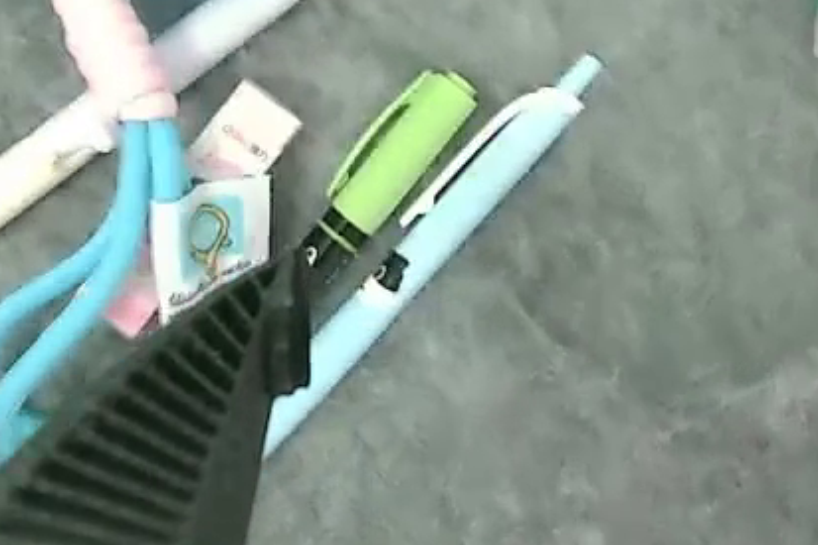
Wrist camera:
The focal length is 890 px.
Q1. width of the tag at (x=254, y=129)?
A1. 21 mm.

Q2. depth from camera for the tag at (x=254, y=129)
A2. 191 mm.

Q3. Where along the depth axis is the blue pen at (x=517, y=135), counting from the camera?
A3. 209 mm.

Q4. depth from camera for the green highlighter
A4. 202 mm.

